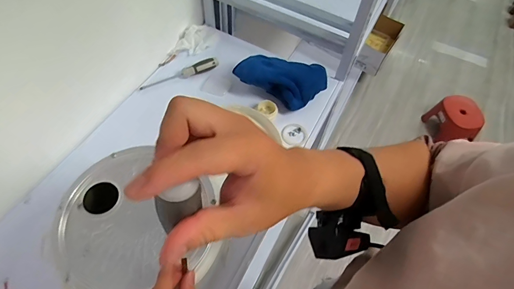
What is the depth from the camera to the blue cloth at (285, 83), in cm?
75.1
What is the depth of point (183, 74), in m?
0.762
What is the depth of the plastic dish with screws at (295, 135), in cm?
71.2
